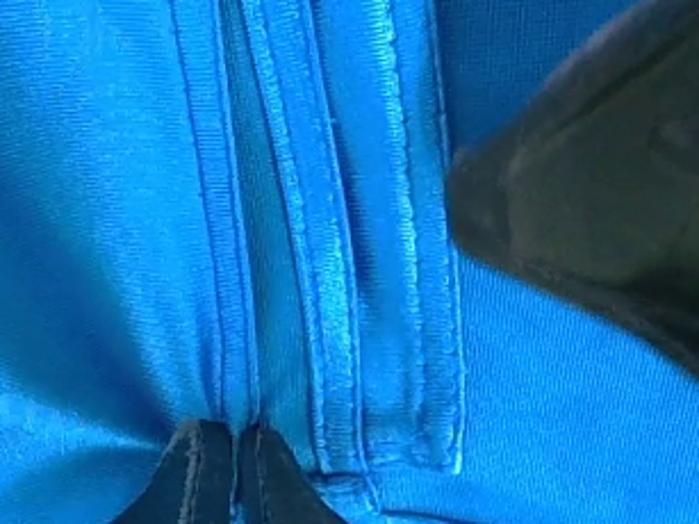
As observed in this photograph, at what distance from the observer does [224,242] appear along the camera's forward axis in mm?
127

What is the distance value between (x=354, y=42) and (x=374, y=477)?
0.229ft

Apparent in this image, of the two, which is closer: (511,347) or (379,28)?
(379,28)

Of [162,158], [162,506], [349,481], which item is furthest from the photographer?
[349,481]

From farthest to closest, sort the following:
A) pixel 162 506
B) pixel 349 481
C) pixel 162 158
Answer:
pixel 349 481
pixel 162 158
pixel 162 506

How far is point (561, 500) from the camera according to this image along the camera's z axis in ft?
0.478

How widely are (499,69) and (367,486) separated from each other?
6.9 centimetres

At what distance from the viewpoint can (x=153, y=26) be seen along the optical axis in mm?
115

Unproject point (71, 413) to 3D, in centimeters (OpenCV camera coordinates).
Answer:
(-4.3, 2.3, 13.3)

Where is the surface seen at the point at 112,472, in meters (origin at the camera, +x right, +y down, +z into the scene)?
(-0.038, 0.034, 0.140)

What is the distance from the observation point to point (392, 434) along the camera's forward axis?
14.3 cm

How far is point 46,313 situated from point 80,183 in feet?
0.068

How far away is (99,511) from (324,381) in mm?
43

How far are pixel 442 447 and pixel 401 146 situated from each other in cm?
5.0

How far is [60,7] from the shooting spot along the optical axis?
0.375ft

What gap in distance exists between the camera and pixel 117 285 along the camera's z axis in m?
0.131

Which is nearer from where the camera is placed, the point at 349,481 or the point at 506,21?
the point at 506,21

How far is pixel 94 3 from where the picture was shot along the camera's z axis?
11.4 cm

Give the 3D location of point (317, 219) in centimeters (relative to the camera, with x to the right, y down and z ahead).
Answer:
(-0.5, -0.6, 12.7)

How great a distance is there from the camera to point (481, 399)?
0.463 ft

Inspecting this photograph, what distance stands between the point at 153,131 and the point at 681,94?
0.067 meters

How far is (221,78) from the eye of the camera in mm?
118

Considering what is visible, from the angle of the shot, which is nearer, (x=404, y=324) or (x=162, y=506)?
(x=162, y=506)
